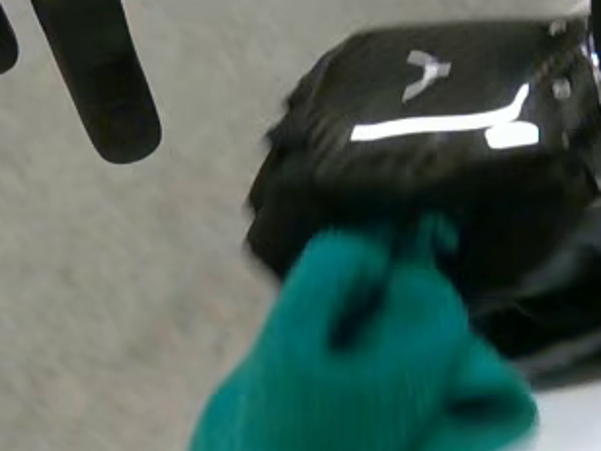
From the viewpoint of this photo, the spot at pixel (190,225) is 33 inches away.
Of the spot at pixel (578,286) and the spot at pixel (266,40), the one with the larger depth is the spot at pixel (266,40).
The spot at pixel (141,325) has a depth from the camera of 30 inches.
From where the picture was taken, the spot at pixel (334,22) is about 44 inches away.
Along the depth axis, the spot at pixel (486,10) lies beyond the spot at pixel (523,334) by 33 inches.
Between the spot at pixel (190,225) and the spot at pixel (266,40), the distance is 12 inches.
